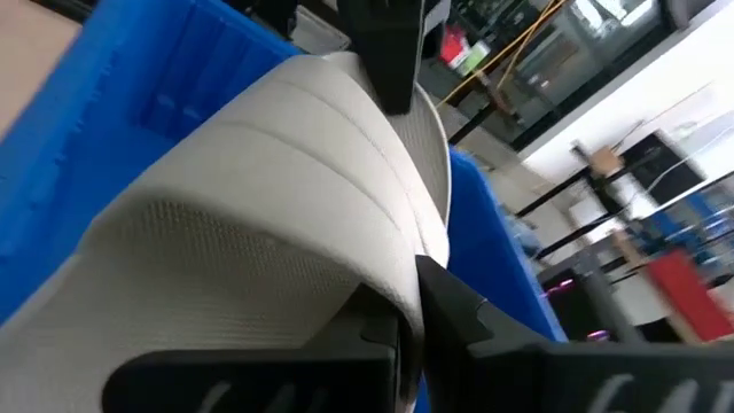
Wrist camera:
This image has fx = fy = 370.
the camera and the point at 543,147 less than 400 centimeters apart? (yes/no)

no

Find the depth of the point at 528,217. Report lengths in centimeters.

~425.3 centimeters

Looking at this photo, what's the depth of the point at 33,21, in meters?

~0.490 meters

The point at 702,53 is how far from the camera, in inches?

~157.7 inches

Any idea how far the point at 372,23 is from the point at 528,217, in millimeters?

~4441 millimeters

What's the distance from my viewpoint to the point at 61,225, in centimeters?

~35.8 centimeters

